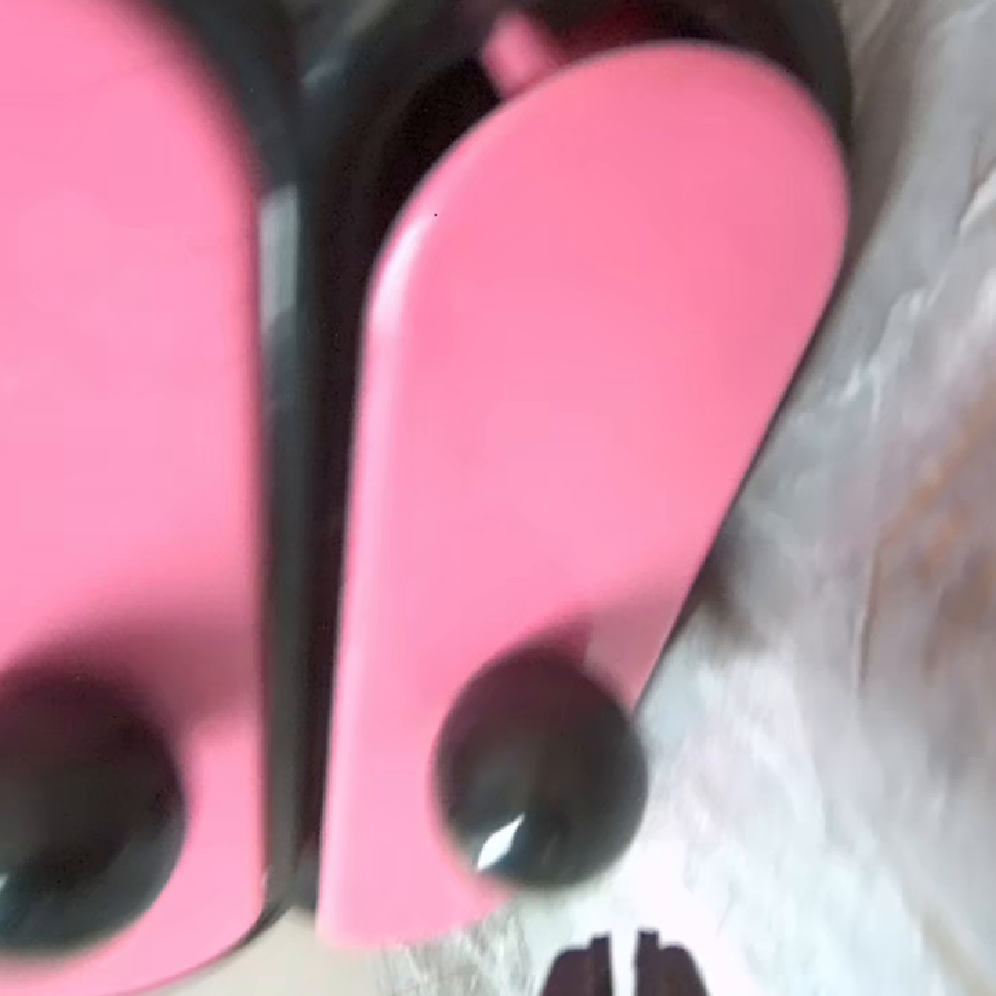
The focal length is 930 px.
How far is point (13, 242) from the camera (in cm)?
7.4
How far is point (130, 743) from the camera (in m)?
0.109
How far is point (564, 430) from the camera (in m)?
0.106
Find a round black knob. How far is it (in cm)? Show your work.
Pixel: (539, 763)
Endpoints: (437, 770), (644, 770)
Size in pixels = 644 - 437 = 207 px
True size ≈ 2.7 cm
Distance = focal length × true size / size in pixels = 930 × 2.7 / 207 = 12.1 cm
